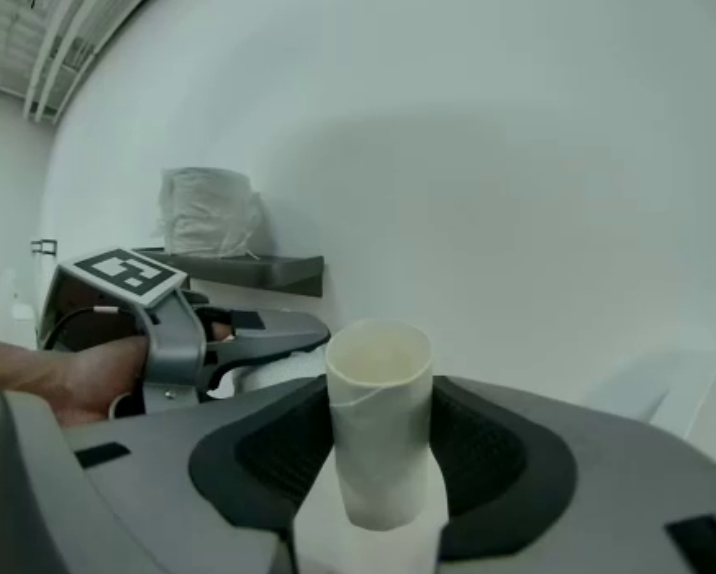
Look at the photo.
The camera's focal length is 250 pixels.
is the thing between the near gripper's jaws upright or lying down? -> It's being held upright.
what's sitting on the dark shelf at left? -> a white, plastic-wrapped bundle
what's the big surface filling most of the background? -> a plain white wall
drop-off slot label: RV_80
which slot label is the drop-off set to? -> RV_80
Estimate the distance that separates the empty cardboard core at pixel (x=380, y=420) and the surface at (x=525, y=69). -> 35.9 cm
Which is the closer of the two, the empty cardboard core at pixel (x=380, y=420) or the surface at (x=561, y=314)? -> the empty cardboard core at pixel (x=380, y=420)
